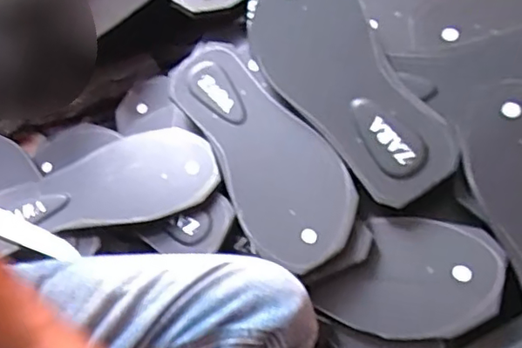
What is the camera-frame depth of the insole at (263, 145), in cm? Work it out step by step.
Edges: (208, 44), (326, 264)
Real size across the line of sight ~ 23.1 cm
Apparent size = sqrt((326 - 208)**2 + (264 - 44)**2) = 250 px
Focal length ~ 570 px
Depth = focal length * real size / apparent size = 570 * 23.1 / 250 = 52.7 cm
